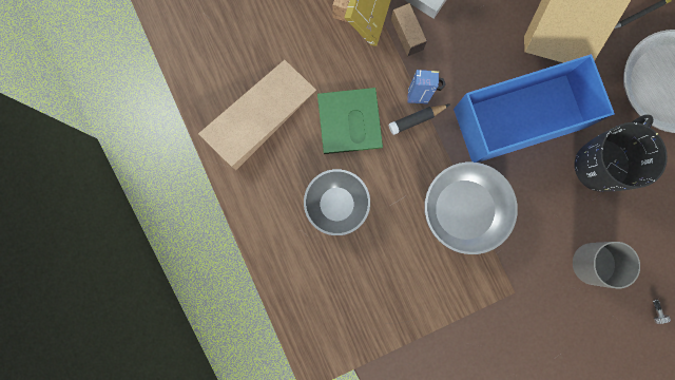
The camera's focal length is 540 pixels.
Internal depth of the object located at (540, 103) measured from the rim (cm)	7.4cm
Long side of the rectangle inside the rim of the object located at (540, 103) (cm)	16.6cm
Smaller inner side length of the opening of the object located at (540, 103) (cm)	7.8cm
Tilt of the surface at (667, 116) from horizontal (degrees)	1 degree
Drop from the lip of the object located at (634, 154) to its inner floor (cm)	7.9cm
